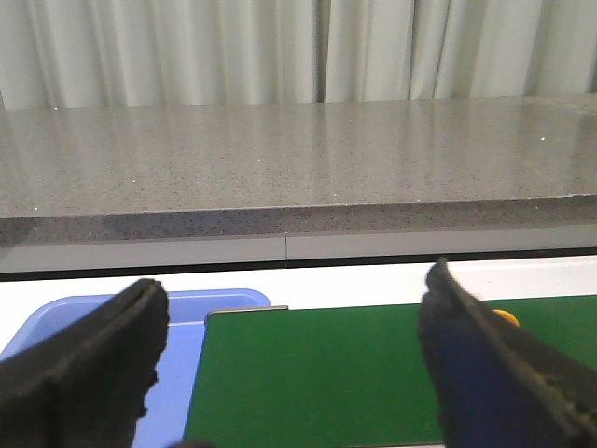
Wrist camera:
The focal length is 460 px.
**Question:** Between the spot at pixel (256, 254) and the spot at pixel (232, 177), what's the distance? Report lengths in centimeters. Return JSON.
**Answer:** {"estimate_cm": 13.8}

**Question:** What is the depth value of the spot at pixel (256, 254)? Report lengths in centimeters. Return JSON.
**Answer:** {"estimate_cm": 63.0}

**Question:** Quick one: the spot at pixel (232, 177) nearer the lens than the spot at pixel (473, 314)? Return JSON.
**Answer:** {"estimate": false}

